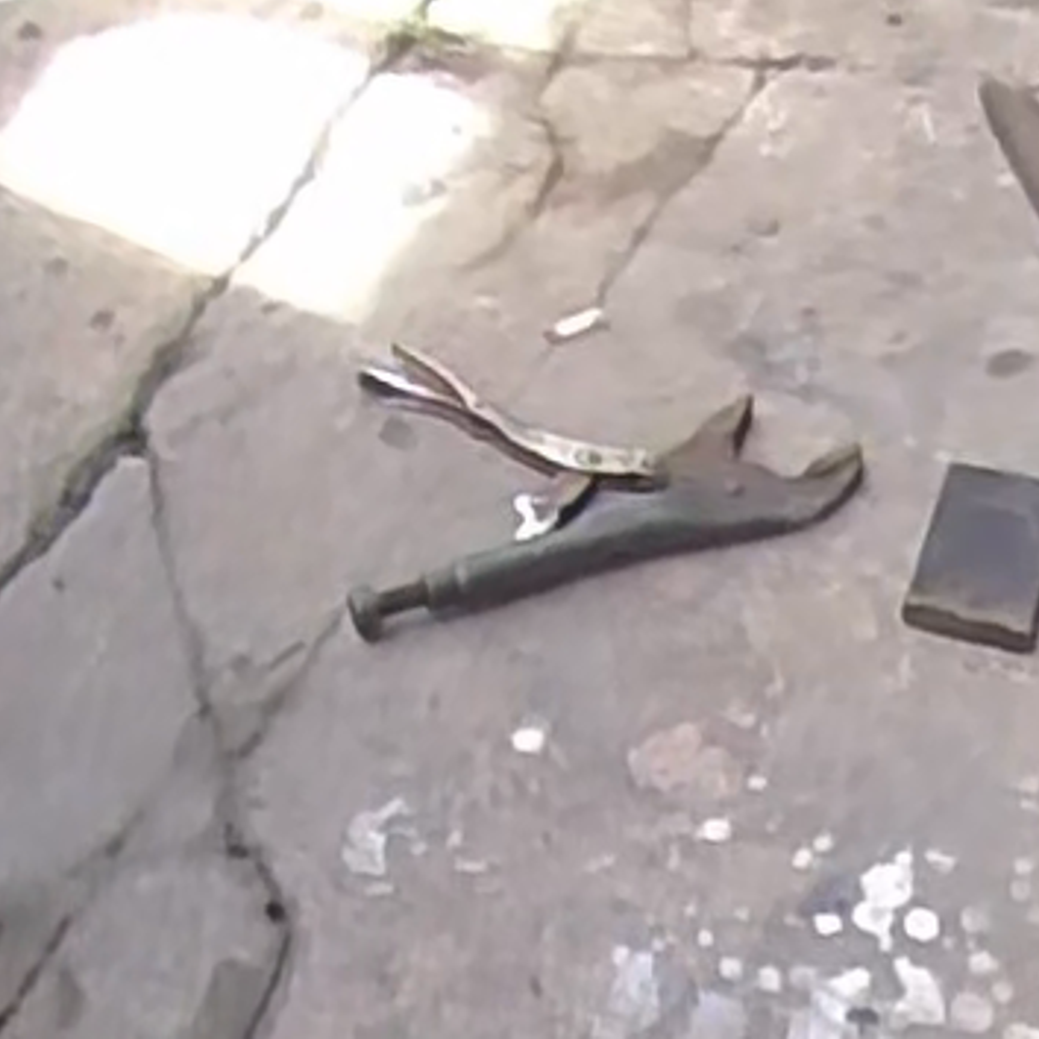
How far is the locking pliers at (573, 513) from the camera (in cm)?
83.7
